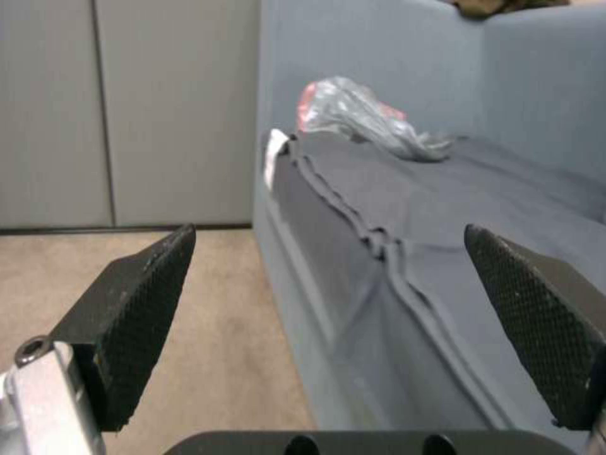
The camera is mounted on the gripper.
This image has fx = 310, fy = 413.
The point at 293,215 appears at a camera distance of 51.5 cm.
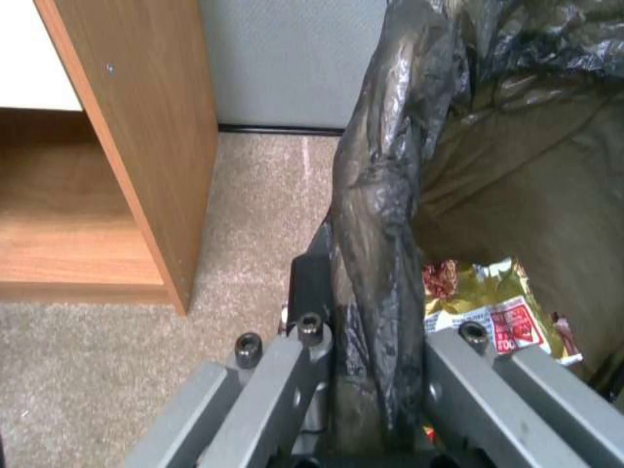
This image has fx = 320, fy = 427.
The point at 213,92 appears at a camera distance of 64.1 cm.
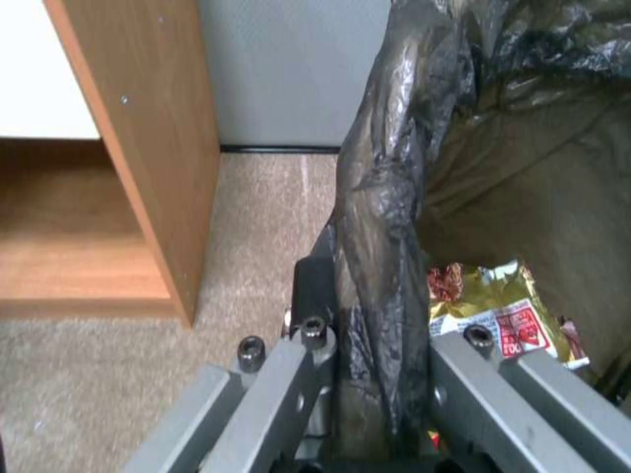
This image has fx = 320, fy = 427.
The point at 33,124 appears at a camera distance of 31.3 cm.
